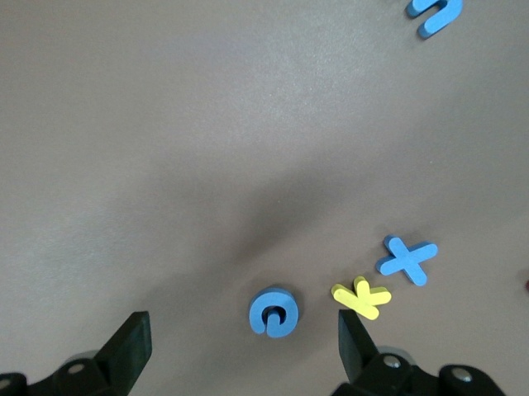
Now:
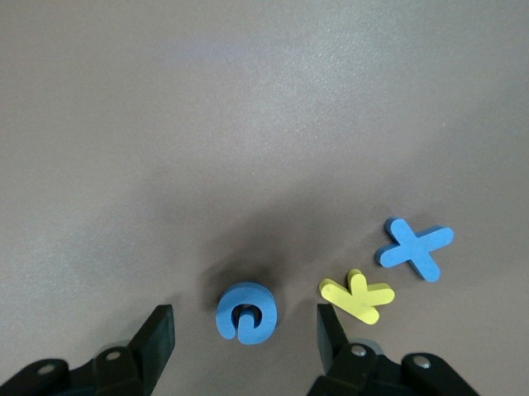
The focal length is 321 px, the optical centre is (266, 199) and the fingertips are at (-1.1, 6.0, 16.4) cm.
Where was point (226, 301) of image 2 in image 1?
[258, 304]
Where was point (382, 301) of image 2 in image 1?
[381, 301]
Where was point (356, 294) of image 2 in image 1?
[361, 296]
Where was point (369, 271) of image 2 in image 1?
[371, 278]
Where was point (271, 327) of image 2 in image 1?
[294, 322]
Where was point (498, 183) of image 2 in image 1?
[472, 208]
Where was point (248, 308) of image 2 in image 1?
[274, 309]
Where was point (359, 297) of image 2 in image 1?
[363, 298]
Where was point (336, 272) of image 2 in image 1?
[345, 278]
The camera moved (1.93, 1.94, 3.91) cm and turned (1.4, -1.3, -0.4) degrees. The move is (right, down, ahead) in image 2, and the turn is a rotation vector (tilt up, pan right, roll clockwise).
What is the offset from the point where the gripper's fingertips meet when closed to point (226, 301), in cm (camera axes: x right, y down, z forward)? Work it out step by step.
Match in image 1: (258, 304)
Lens distortion: small
Corrected for the turn = (258, 304) rotated by (-1.4, 1.3, 0.4) degrees = (264, 313)
Parallax in x = 264 - 226 = 38 px
Pixels from centre = 264 - 266 = -2 px
Depth = (focal length * move right - pixels from centre * move ahead) / parallax = (321 * 1.93 - (-2) * 3.91) / 38 = (619.53 - (-7.82)) / 38 = 627.35 / 38 = 16.5 cm
Right of the camera = (x - centre x) * depth / focal length = (226 - 266) * 16.5 / 321 = -2.1 cm
Down from the camera = (y - centre y) * depth / focal length = (301 - 199) * 16.5 / 321 = 5.2 cm
From the fingertips = (right, down, depth) - fingertips = (-2.1, 5.2, 16.5) - (-1.1, 6.0, 16.4) = (-1.0, -0.8, 0.1) cm
Between the fingers? yes
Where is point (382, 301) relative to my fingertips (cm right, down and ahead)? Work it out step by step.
Match in image 1: (381, 301)
Lens distortion: small, but there's too little parallax to triangulate reliably
Depth by eye: about 16.2 cm
Right of the camera = (x - centre x) * depth / focal length = (382 - 266) * 16.2 / 321 = 5.9 cm
Down from the camera = (y - centre y) * depth / focal length = (301 - 199) * 16.2 / 321 = 5.1 cm
From the fingertips = (right, down, depth) - fingertips = (5.9, 5.1, 16.2) - (-1.1, 6.0, 16.4) = (7.0, -0.9, -0.2) cm
Between the fingers? no
